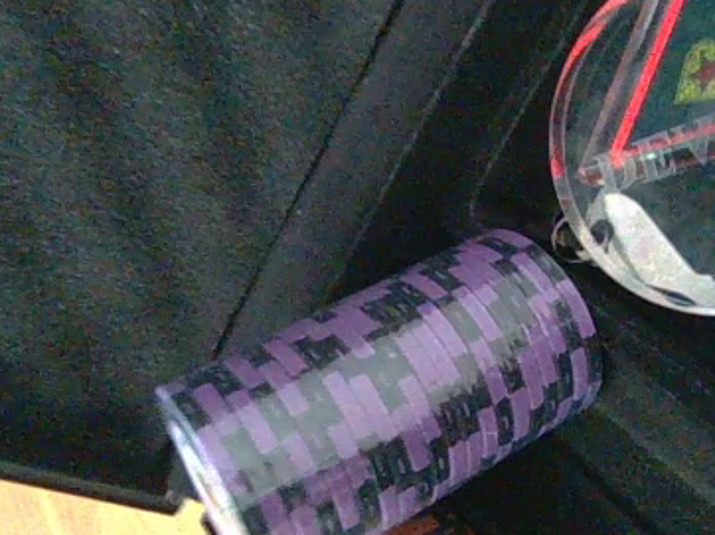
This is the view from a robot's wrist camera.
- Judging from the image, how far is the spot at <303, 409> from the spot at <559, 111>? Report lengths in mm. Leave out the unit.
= 78
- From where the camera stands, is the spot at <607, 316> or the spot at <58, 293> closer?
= spot at <607, 316>
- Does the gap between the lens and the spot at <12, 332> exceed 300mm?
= no
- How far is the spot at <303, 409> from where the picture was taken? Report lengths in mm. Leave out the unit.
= 117
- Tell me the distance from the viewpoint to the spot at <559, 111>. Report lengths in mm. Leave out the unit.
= 151
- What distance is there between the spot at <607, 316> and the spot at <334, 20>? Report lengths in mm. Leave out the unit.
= 84
